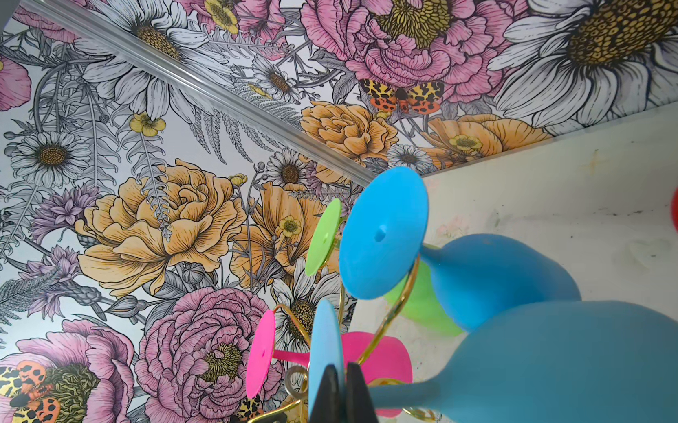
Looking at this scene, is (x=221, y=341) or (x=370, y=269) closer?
(x=370, y=269)

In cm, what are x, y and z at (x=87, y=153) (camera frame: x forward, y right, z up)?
(62.2, -55.8, 12.0)

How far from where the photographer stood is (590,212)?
364 millimetres

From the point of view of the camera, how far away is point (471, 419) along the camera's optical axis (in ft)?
0.368

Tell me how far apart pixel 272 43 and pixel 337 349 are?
0.556 meters

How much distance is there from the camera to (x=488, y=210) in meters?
0.511

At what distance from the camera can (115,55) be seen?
657 millimetres

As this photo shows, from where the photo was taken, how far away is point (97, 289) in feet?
1.999

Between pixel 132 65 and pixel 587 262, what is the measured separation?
952 mm

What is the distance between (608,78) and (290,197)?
0.672m

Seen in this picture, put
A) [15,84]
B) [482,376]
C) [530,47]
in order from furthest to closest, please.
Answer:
[15,84]
[530,47]
[482,376]

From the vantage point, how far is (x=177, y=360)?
25.97 inches

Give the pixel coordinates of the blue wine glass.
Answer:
(572, 378)

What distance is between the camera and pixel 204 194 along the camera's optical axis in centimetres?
71.0

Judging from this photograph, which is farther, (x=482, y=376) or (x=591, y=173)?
(x=591, y=173)

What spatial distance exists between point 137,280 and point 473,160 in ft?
2.664

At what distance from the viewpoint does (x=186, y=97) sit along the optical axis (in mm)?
710

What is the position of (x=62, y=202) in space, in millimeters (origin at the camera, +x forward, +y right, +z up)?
(597, -594, 18)
